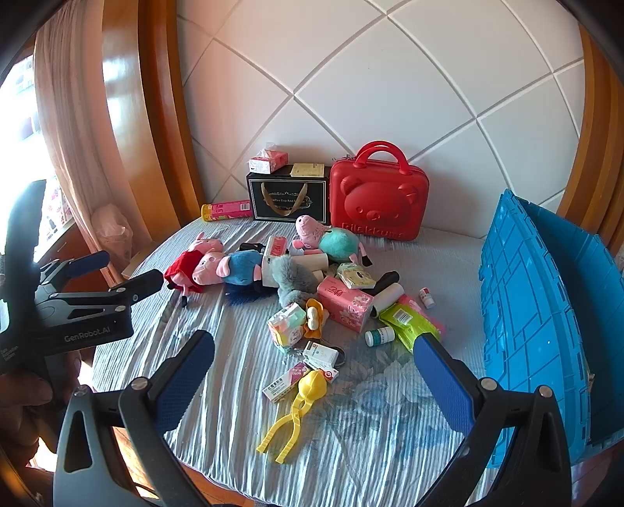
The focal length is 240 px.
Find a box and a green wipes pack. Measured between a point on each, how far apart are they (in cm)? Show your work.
Box: pixel (273, 194), depth: about 78.6 cm
Green wipes pack: pixel (406, 321), depth: about 48.9 cm
Gap in the image plane: about 49.3 cm
Depth gap = 78.6 - 48.9 = 29.7 cm
Straight-line distance = sqrt(gap in the image plane^2 + depth gap^2) = sqrt(49.3^2 + 29.7^2) = 57.6 cm
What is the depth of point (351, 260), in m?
0.623
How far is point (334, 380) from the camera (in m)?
0.449
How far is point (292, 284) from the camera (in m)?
0.511
